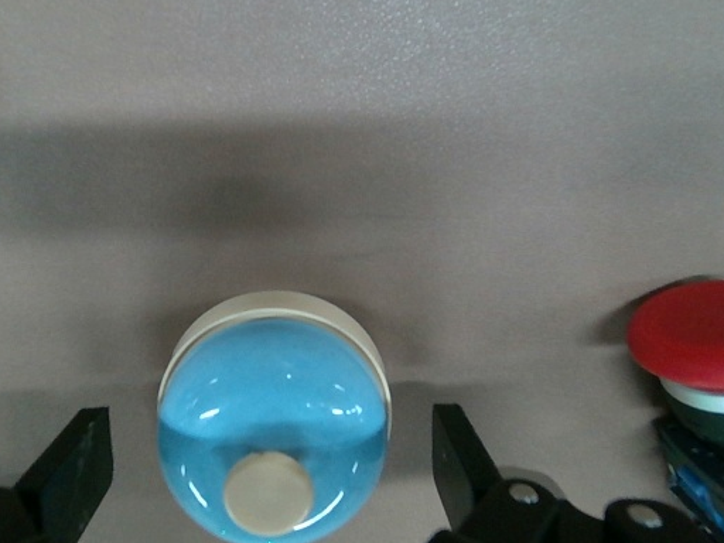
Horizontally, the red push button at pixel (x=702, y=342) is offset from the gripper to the right.
